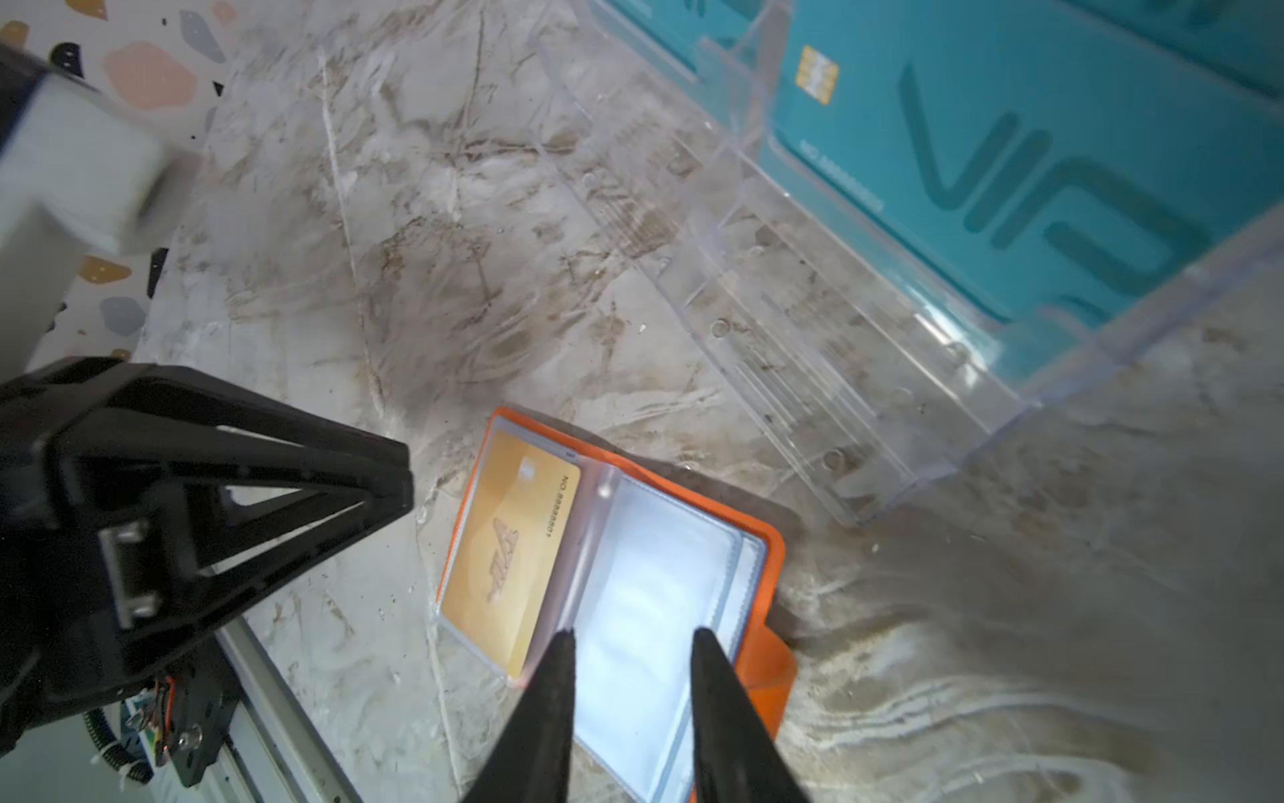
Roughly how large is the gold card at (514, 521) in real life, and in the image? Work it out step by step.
Real size: about 8.5 cm
Edges: (477, 646), (537, 447)
Size in pixels = sqrt((537 - 477)^2 + (646 - 447)^2) = 208 px
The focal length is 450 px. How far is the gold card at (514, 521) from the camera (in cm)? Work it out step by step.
Depth = focal length * real size / size in pixels = 450 * 8.5 / 208 = 18.4 cm
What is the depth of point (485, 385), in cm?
23.1
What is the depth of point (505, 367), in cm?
22.7
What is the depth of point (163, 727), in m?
0.302
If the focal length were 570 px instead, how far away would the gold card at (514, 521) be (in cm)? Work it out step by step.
Depth = focal length * real size / size in pixels = 570 * 8.5 / 208 = 23.3 cm
